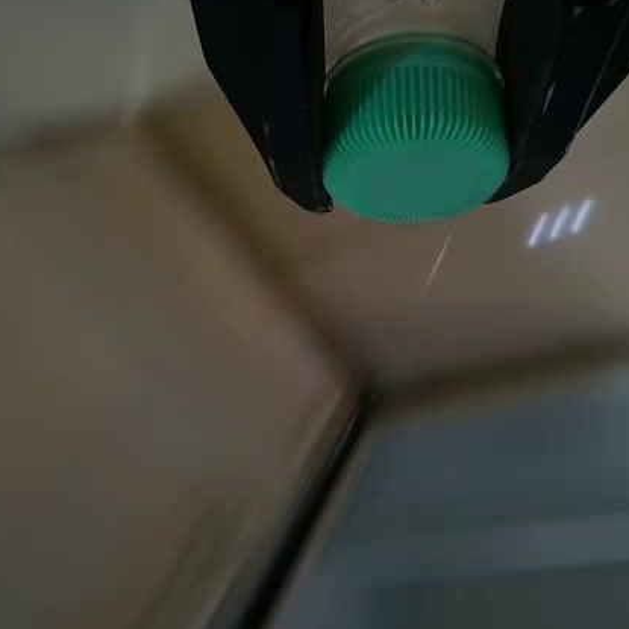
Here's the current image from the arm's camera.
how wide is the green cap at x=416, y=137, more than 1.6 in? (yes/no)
No
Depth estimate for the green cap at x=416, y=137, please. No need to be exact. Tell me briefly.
The green cap at x=416, y=137 is at a depth of 8 cm.
